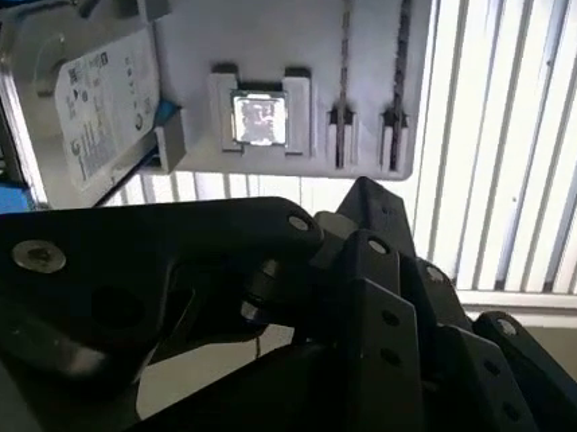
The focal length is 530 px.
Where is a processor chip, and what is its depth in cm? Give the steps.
Location: (258, 109)
Edge pixels: (234, 117), (287, 117)
Apparent size = 287 − 234 = 53 px
Real size ≈ 3.4 cm
Depth = focal length × real size ÷ apparent size = 530 × 3.4 ÷ 53 = 34.0 cm
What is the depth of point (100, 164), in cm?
27.6
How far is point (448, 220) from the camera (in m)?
0.403
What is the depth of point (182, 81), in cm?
34.5
